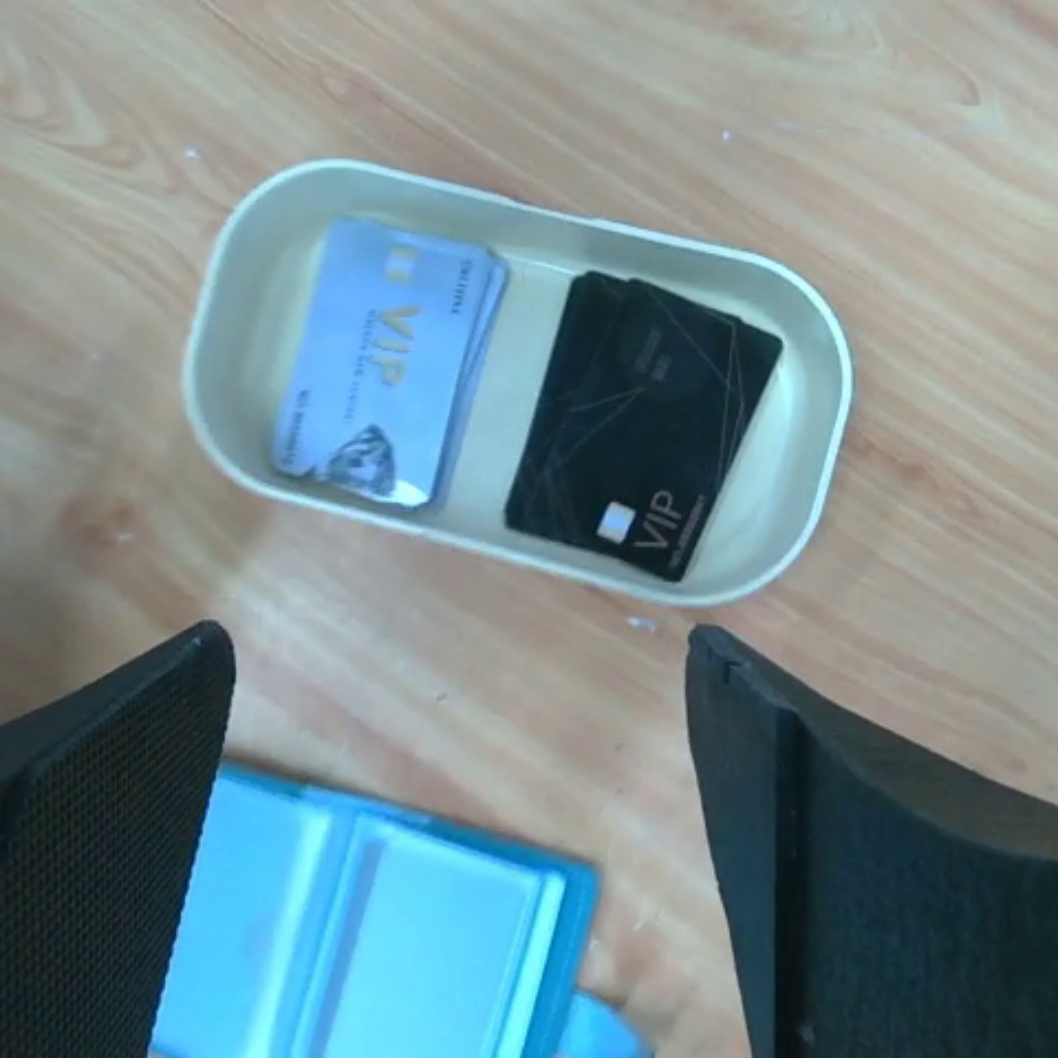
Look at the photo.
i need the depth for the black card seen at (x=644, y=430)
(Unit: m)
0.307 metres, roughly.

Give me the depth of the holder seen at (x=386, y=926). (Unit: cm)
Its depth is about 30.6 centimetres.

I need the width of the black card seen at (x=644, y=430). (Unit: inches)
Close to 2.6 inches.

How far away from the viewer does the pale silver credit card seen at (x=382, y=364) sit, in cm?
31.6 centimetres or so.

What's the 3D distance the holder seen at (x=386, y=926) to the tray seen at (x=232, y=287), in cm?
It's about 21.0 centimetres.

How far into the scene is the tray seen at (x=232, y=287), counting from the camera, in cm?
About 29.7 centimetres from the camera.

